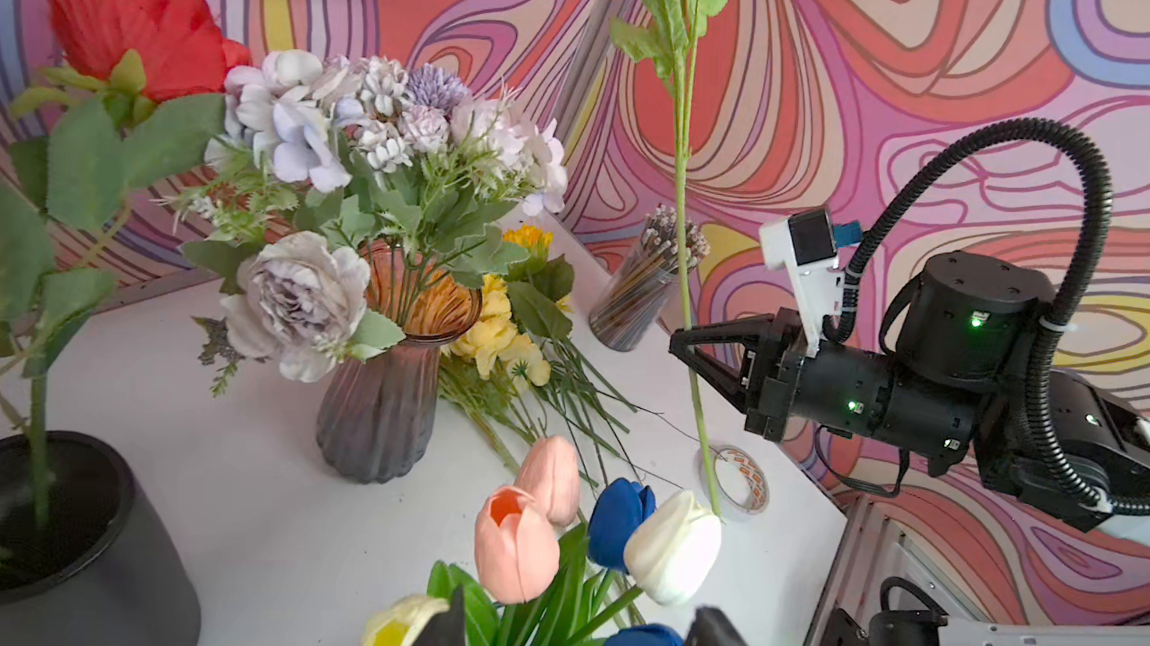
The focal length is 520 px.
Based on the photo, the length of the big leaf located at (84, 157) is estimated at two inches.
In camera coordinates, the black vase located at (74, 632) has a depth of ten inches.
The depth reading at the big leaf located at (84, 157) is eight inches.
